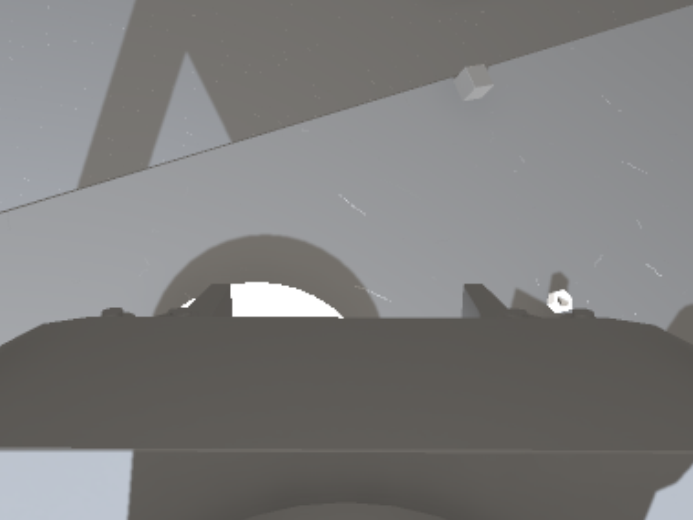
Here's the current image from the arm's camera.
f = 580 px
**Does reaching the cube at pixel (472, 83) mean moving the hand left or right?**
Right

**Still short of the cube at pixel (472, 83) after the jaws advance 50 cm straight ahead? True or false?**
False

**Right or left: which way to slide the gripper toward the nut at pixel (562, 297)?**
Right

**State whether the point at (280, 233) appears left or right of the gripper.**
Left

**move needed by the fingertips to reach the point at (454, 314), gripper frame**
Right by 8.0 cm, then down by 10.0 cm, then forward by 25.6 cm

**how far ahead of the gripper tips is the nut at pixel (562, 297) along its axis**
29.2 cm

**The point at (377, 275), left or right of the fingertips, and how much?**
Right by 2.2 cm

